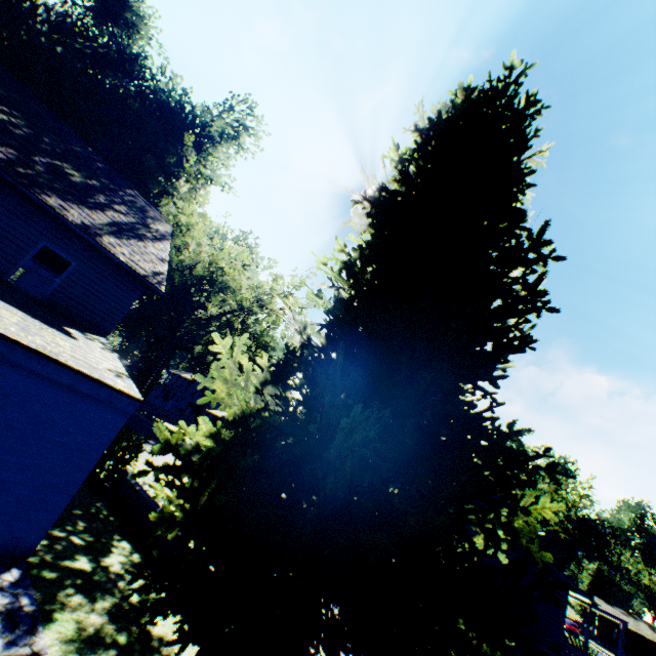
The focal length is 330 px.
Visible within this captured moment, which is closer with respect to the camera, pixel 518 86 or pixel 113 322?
pixel 518 86

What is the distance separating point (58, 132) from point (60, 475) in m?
13.6

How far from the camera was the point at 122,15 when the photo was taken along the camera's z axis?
21469 mm

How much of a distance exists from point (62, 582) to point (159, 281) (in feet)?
30.6

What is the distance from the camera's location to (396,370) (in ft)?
21.0

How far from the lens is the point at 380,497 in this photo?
14.6 feet

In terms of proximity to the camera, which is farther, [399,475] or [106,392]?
[106,392]

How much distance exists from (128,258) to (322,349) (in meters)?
8.84

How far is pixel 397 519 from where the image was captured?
169 inches

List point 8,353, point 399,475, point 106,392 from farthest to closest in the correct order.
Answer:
point 106,392 → point 8,353 → point 399,475

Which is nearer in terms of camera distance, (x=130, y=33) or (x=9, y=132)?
(x=9, y=132)

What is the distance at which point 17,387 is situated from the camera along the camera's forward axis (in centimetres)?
610

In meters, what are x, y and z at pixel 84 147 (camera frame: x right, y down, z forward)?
(-10.64, -7.91, 14.34)

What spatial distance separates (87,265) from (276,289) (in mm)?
12418

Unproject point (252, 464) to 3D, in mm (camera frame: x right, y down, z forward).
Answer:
(-1039, 1887, 4523)

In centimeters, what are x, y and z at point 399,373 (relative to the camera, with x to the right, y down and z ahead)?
(134, 86, 616)

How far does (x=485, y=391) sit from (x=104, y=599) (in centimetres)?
842

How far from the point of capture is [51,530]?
7754mm

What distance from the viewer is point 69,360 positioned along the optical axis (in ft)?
22.2

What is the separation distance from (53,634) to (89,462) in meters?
2.86

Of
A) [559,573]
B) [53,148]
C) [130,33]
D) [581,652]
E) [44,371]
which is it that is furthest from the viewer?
[581,652]

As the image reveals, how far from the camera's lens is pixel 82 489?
10.9 metres

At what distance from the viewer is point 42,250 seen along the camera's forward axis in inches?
578
